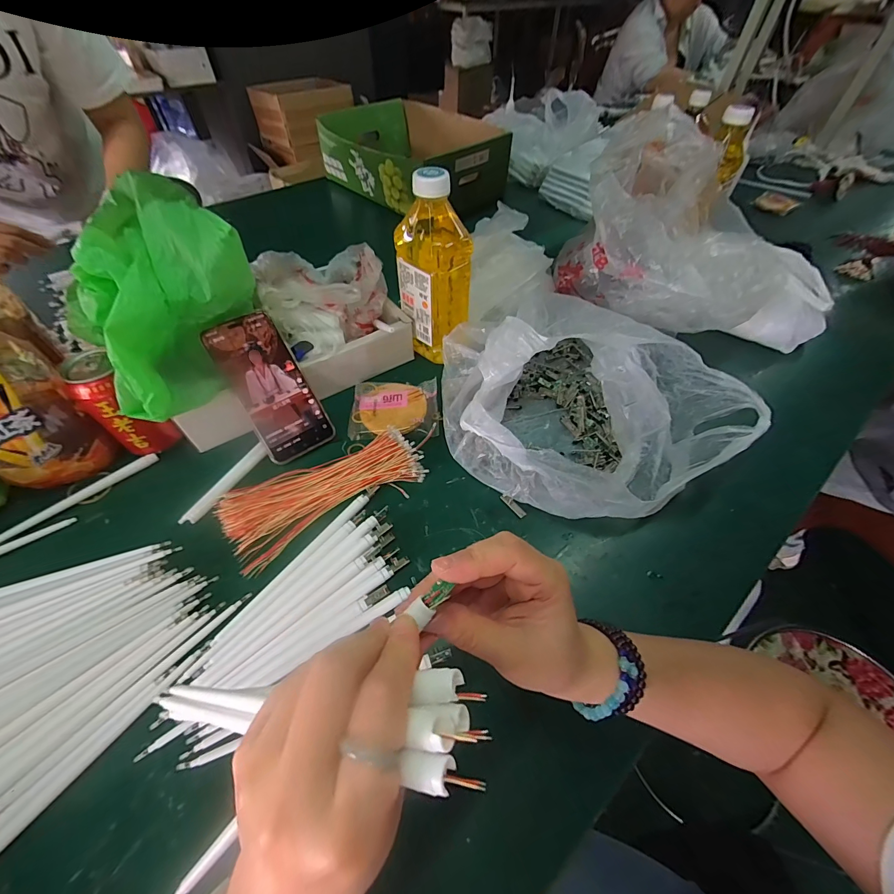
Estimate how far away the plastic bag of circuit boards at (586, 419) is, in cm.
43.5
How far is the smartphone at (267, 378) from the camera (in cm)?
42.3
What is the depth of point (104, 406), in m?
0.39
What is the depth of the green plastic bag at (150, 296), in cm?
35.8
